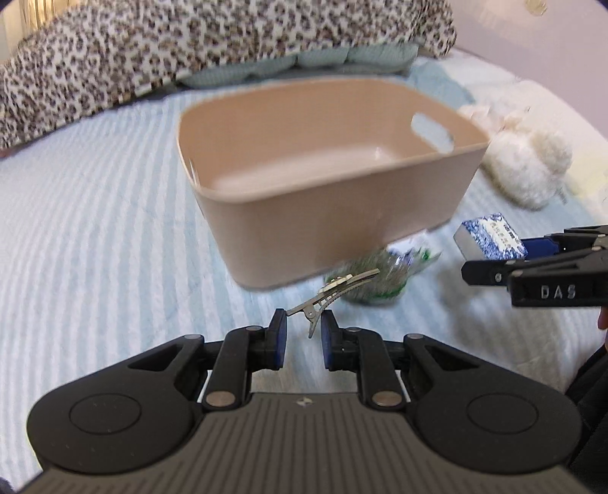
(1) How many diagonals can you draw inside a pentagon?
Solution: A pentagon has five diagonals.
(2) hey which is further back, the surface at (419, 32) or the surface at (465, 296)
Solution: the surface at (419, 32)
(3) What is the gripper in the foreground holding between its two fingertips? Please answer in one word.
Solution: Clip
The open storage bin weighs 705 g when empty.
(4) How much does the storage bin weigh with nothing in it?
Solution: 705 g
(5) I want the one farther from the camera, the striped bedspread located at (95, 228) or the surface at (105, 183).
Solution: the surface at (105, 183)
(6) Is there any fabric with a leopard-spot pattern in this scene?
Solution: Yes, there is leopard-spotted fabric at the back of the bed.
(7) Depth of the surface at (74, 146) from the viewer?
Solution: 40.5 cm
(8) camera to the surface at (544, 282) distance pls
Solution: 11.4 cm
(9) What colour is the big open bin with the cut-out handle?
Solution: The bin is a pinkish beige.
